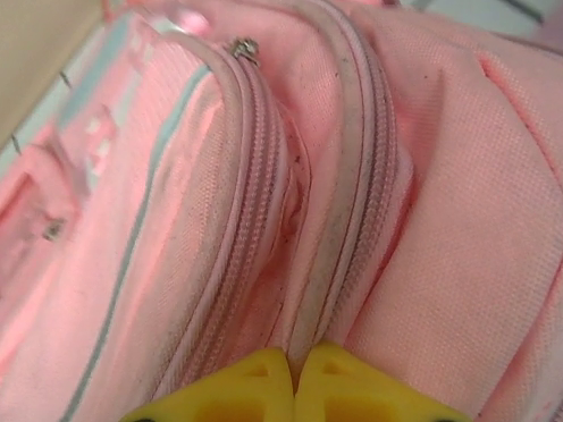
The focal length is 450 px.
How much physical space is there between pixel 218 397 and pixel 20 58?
55.9 centimetres

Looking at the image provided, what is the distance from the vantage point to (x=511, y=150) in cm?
10.0

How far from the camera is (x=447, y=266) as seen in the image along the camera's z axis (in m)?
0.101

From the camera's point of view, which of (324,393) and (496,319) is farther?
(496,319)

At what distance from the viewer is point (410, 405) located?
0.068 metres

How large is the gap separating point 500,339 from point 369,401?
1.62 inches

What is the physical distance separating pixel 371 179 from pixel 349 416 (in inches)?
2.09

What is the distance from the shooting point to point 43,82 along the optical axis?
20.72 inches

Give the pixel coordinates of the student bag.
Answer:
(461, 216)

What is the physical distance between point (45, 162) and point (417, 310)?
31.1 centimetres

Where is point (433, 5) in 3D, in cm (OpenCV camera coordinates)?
(9.5, -12.9, 27.7)

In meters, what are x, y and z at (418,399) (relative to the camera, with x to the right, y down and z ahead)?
(0.021, 0.030, 0.070)

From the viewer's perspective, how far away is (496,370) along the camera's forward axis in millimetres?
97

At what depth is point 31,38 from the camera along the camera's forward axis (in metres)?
0.498

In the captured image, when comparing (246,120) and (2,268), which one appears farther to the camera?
(2,268)

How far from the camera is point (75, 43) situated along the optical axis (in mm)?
512

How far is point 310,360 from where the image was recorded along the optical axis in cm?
8.3

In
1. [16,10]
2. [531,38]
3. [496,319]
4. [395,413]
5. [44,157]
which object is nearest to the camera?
[395,413]
